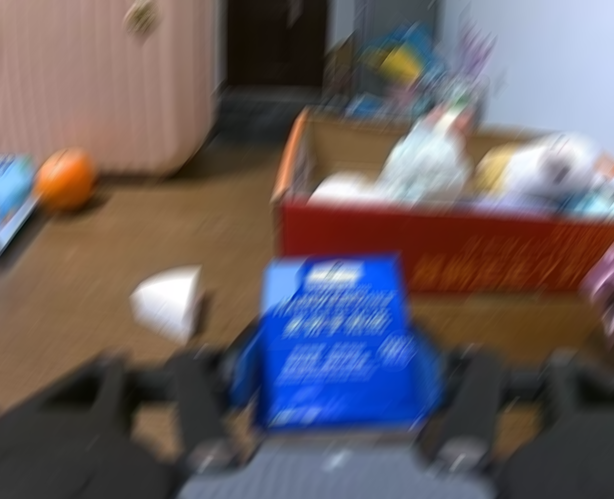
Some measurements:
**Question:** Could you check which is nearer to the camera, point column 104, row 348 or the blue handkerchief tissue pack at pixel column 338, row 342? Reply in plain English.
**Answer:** Of point column 104, row 348 and the blue handkerchief tissue pack at pixel column 338, row 342, the shallower in depth is the blue handkerchief tissue pack at pixel column 338, row 342.

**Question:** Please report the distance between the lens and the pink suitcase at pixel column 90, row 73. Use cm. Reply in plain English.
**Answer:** The distance between the lens and the pink suitcase at pixel column 90, row 73 is 38.0 centimetres.

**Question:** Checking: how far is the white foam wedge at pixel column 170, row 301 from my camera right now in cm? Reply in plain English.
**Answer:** The camera is separated from the white foam wedge at pixel column 170, row 301 by 24.9 centimetres.

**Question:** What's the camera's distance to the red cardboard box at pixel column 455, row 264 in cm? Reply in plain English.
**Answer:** The scene depth at the red cardboard box at pixel column 455, row 264 is 27.3 centimetres.

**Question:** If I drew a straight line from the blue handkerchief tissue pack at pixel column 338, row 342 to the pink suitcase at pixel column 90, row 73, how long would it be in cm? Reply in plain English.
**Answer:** The blue handkerchief tissue pack at pixel column 338, row 342 and the pink suitcase at pixel column 90, row 73 are 40.2 centimetres apart.

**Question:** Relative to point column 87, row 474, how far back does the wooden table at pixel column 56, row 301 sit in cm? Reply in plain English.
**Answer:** From the camera, the wooden table at pixel column 56, row 301 is more distant than point column 87, row 474 by 22.0 centimetres.

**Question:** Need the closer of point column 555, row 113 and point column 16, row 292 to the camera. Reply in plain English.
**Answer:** In the comparison between point column 555, row 113 and point column 16, row 292, the closer to the camera is point column 16, row 292.

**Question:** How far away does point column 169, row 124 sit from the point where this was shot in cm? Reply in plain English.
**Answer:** The z-distance from the camera to point column 169, row 124 is 41.3 centimetres.

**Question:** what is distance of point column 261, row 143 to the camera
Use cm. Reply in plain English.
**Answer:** The range from the camera to point column 261, row 143 is 122.6 centimetres.

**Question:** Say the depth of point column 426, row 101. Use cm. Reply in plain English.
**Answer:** Point column 426, row 101 has a depth from the camera of 205.5 centimetres.

